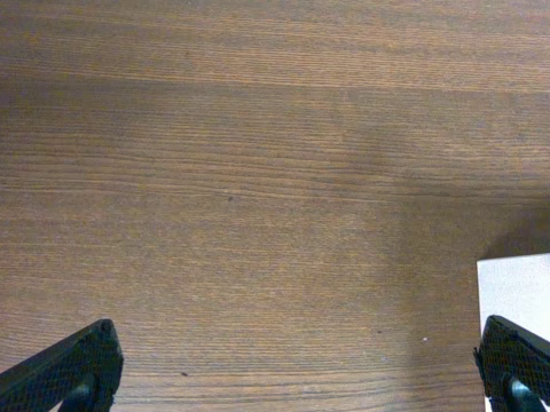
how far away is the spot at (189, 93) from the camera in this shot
34.1 cm
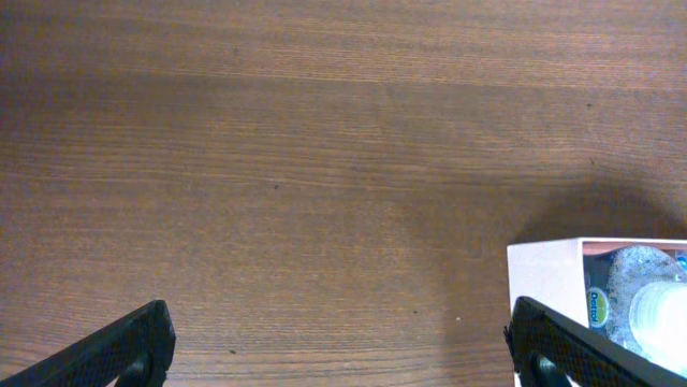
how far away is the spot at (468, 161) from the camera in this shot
32.2 cm
